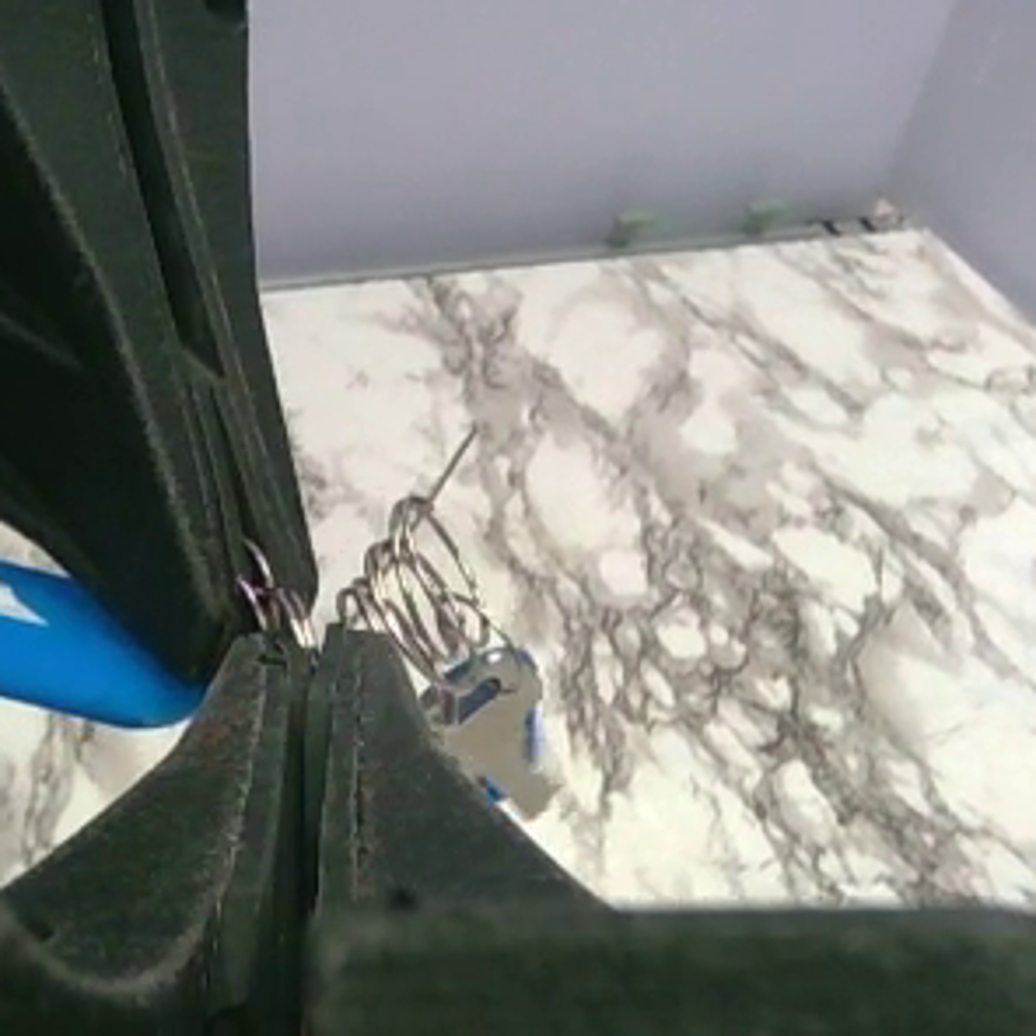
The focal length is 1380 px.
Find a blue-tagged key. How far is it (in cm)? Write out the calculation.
Pixel: (5, 631)
Edges: (11, 699), (43, 570)
Span in the image = sqrt((43 - 11)**2 + (699 - 570)**2) = 133 px
Real span ~ 1.6 cm
Depth = focal length * real span / span in the image = 1380 * 1.6 / 133 = 16.6 cm
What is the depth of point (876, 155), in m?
0.94
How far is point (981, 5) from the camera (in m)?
0.86
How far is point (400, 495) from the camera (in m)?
0.66
